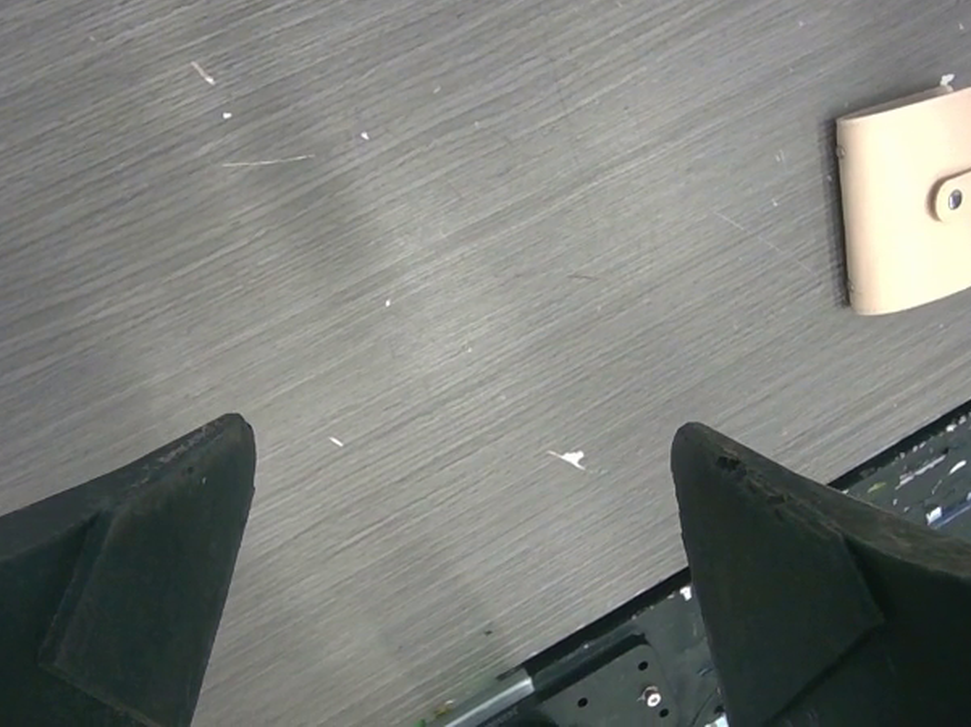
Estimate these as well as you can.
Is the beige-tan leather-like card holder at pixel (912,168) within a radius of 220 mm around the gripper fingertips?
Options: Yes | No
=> No
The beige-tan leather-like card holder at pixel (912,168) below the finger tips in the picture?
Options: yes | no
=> no
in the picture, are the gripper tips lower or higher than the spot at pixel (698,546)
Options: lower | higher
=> higher
